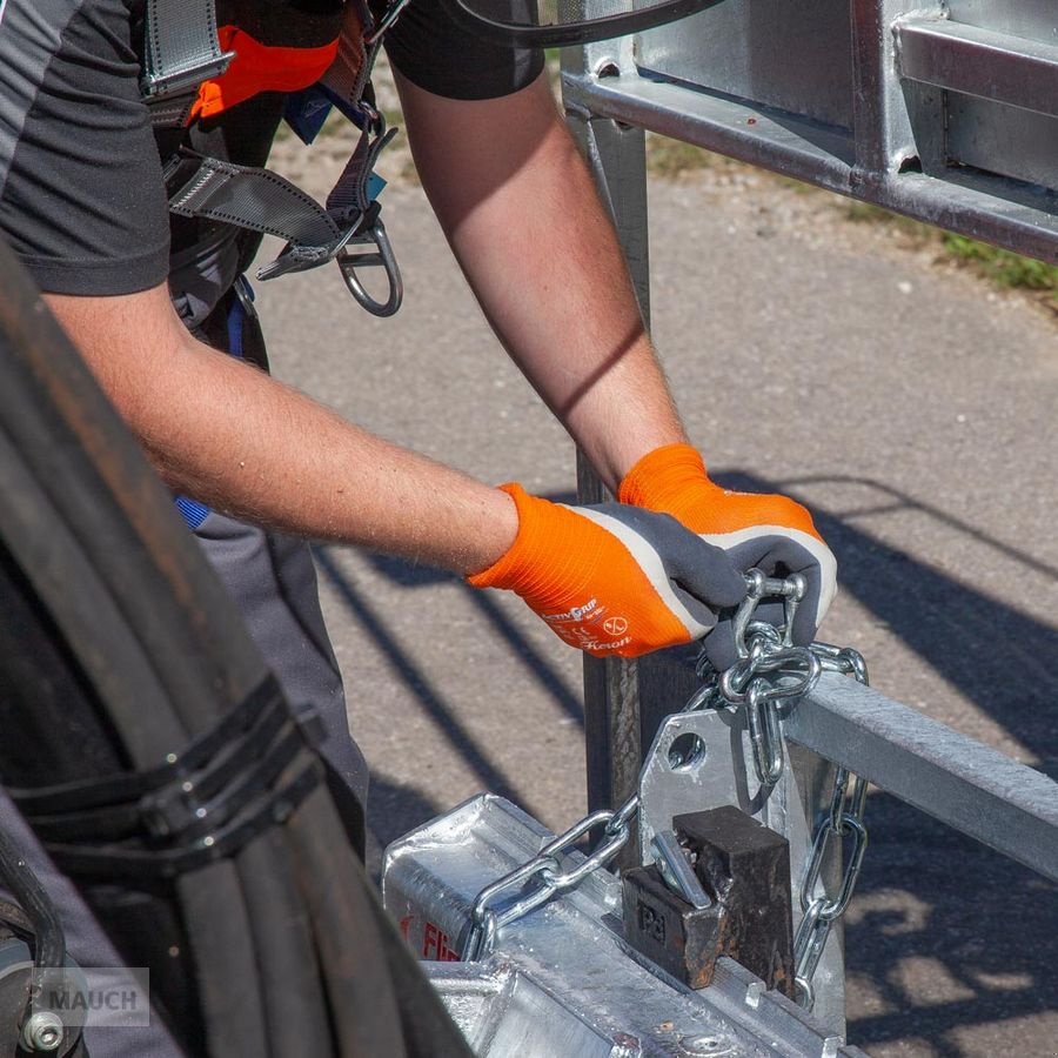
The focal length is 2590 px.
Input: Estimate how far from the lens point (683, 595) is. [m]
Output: 1.69m.
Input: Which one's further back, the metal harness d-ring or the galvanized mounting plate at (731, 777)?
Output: The metal harness d-ring.
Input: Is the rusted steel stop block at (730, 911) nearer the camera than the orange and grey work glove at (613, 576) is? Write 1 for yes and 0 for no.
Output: 1
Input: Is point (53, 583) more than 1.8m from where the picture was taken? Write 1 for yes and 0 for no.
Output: 0
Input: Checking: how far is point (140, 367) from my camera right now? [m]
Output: 1.72m.
